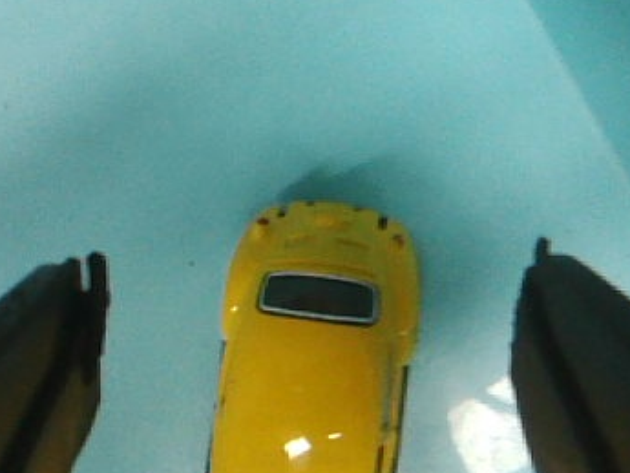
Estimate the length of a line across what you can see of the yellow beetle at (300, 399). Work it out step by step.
Actual size: about 4.0 cm
Edges: (219, 389), (402, 412)
Apparent size = sqrt((402 - 219)^2 + (412 - 389)^2) = 184 px
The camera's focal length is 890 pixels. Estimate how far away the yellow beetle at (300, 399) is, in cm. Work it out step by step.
Distance = focal length * actual size / apparent size = 890 * 4.0 / 184 = 19.3 cm
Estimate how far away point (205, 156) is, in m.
0.234
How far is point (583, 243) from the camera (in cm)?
22.4
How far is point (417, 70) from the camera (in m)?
0.231
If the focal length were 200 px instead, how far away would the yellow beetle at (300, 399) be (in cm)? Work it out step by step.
Distance = focal length * actual size / apparent size = 200 * 4.0 / 184 = 4.3 cm
